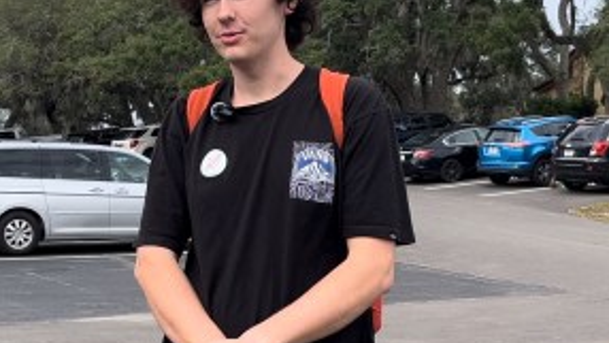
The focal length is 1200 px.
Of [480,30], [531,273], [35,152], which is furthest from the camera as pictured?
[480,30]

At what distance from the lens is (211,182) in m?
2.53

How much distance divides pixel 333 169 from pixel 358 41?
3951cm

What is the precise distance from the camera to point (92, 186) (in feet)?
59.2

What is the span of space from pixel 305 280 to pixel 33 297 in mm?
10682

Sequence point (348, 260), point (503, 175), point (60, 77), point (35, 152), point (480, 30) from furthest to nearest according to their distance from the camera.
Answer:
point (60, 77)
point (480, 30)
point (503, 175)
point (35, 152)
point (348, 260)

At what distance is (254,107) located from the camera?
2.59 meters

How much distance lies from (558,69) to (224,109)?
1859 inches

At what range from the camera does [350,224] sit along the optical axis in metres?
2.50

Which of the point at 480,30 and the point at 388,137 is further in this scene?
the point at 480,30

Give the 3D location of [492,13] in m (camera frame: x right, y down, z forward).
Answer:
(6.08, -5.09, 39.21)

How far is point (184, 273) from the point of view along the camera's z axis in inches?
104

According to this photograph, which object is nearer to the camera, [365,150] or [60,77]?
[365,150]

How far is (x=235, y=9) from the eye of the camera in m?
2.64

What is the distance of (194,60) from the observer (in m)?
44.5

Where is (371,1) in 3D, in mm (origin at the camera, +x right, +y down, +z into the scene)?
(2120, -5408, 38334)

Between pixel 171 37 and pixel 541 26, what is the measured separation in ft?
43.3

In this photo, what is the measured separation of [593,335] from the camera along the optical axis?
1011cm

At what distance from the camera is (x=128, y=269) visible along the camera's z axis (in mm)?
15527

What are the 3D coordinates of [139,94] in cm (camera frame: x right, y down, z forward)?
(-766, -356, 5557)

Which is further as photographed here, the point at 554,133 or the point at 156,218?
the point at 554,133

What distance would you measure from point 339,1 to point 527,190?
40.9ft
